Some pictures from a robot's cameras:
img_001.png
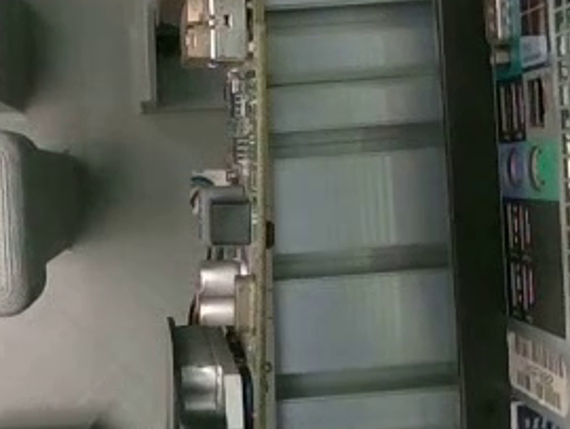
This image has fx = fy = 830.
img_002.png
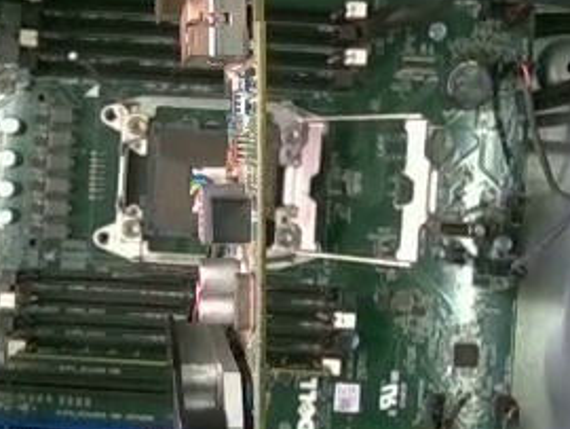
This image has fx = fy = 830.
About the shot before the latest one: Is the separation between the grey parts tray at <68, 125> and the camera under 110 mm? no
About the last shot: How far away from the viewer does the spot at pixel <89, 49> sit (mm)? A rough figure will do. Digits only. 369
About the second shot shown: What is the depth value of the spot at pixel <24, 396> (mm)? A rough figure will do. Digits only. 367
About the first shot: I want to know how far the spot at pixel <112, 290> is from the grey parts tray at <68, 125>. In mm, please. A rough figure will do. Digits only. 55
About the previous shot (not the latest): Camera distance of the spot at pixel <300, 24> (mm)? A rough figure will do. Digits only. 274
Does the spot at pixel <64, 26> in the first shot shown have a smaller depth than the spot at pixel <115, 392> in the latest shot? yes
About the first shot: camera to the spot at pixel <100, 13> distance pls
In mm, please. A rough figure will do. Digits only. 259
